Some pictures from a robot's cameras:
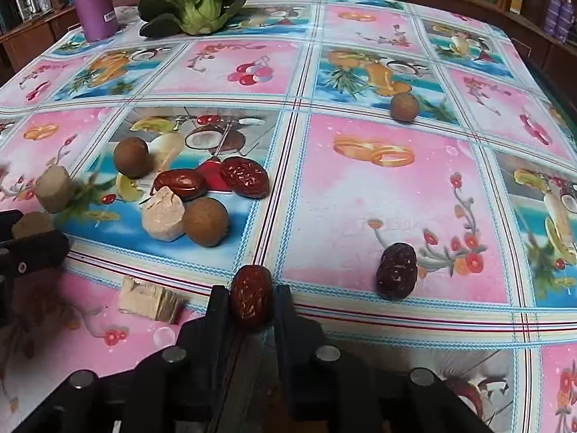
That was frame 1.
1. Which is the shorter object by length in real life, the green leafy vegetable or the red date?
The red date
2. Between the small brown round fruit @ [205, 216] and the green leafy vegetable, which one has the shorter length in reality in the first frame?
The small brown round fruit
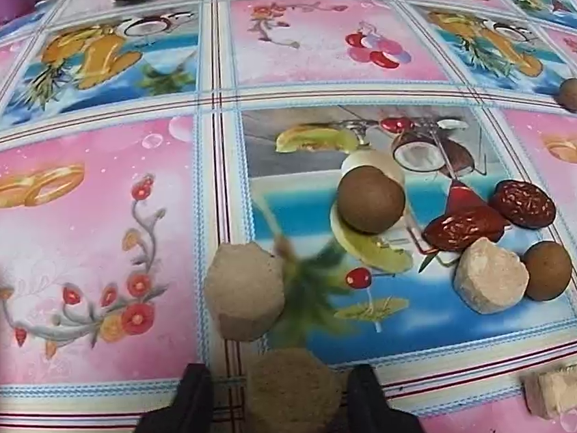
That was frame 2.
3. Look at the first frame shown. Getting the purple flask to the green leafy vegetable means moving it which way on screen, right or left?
Right
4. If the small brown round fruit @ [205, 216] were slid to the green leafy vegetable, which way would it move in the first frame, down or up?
Up
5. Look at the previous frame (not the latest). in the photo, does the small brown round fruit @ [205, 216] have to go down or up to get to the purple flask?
Up
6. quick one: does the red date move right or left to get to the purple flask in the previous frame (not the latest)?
Left
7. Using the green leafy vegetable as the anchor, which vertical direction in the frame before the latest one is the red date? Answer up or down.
Down
